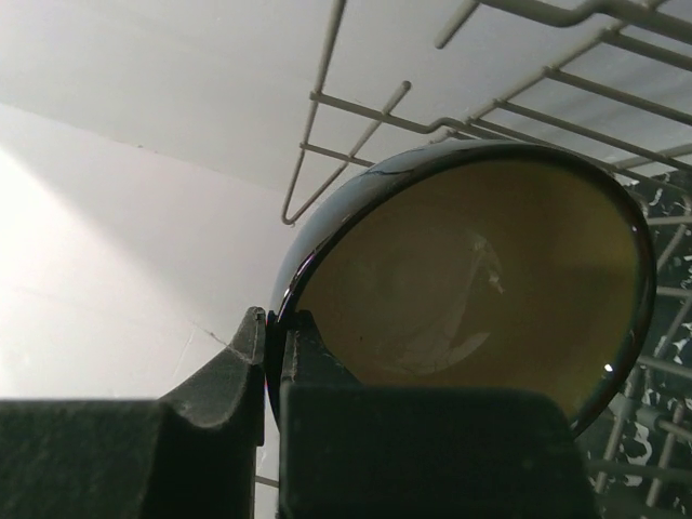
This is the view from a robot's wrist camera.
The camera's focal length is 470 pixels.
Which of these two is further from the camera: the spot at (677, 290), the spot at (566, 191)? The spot at (677, 290)
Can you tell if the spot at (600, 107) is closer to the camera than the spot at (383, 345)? No
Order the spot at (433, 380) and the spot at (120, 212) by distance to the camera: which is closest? The spot at (433, 380)
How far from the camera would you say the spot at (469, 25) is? 30.6 cm
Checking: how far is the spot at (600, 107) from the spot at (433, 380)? 26.6 cm
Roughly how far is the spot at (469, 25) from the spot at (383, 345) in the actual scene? 23.5 cm
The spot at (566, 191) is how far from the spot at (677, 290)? 19.9 cm
